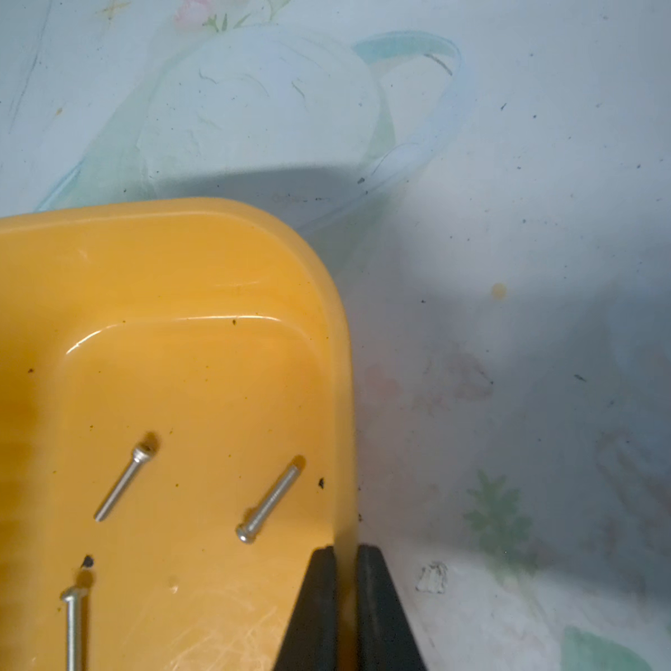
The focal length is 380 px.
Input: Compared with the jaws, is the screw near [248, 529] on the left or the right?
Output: Left for the screw near [248, 529].
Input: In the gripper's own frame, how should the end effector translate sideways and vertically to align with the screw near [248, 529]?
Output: Go 35 mm to the left and 35 mm down.
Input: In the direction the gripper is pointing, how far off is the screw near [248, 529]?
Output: About 38 mm along the axis.
